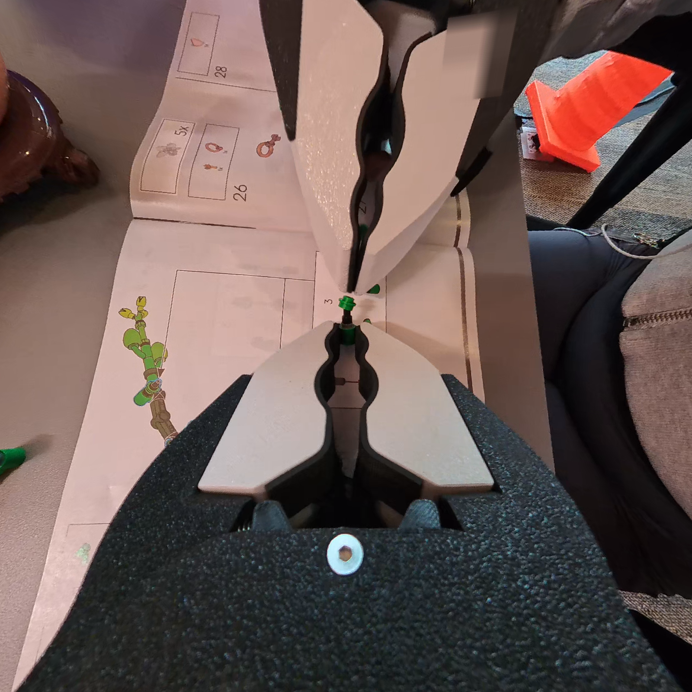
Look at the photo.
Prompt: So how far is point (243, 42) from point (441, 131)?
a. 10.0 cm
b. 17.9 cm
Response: b

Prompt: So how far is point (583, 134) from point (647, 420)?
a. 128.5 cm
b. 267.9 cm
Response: a

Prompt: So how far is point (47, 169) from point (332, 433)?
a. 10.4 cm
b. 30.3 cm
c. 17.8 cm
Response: c

